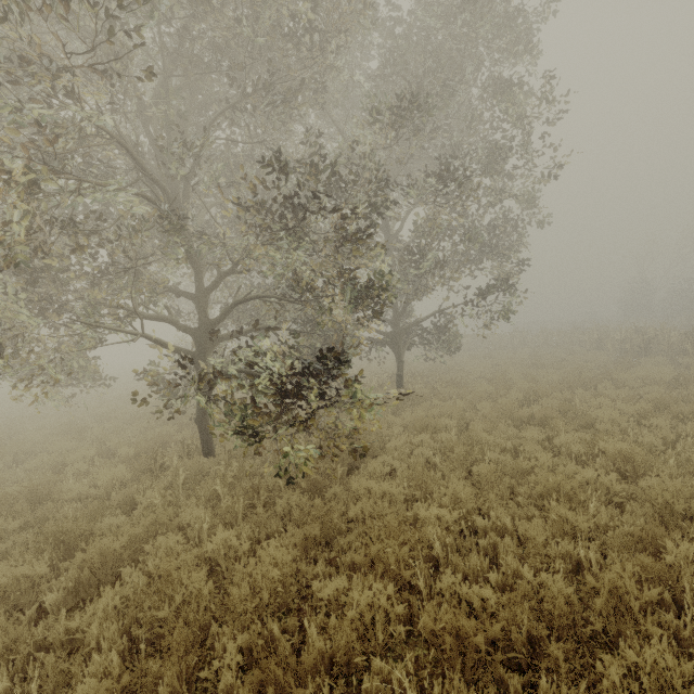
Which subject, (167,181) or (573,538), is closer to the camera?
(573,538)

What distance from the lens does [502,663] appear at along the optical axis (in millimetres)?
3188

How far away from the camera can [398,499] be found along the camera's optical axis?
5641 mm

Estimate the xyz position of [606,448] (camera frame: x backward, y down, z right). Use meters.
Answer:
(-6.46, 1.89, 4.83)

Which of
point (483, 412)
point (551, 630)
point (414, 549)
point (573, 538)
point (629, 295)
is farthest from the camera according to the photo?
point (629, 295)

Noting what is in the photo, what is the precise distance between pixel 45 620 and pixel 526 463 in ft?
23.5

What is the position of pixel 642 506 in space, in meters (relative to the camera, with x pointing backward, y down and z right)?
(-5.12, 2.36, 4.36)

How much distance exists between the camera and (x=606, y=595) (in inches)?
125

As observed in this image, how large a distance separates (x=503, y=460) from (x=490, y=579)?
3.49 meters

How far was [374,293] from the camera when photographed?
6.89 m

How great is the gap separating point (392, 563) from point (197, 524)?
3.20 meters

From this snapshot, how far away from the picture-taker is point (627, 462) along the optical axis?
20.4 ft

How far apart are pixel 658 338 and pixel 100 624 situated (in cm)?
2438

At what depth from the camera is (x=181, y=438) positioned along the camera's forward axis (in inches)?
421

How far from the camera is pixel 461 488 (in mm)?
5418

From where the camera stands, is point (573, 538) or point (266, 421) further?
point (266, 421)

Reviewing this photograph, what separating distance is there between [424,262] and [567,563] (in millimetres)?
7370

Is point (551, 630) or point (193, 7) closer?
point (551, 630)

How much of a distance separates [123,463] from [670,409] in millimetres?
13709

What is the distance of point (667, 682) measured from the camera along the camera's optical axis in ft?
8.67

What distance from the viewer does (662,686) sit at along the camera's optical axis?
275 centimetres

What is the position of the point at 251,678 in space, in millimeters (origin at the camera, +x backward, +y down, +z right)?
(-2875, 2745, -795)

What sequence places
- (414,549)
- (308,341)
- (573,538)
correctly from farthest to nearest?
1. (308,341)
2. (573,538)
3. (414,549)
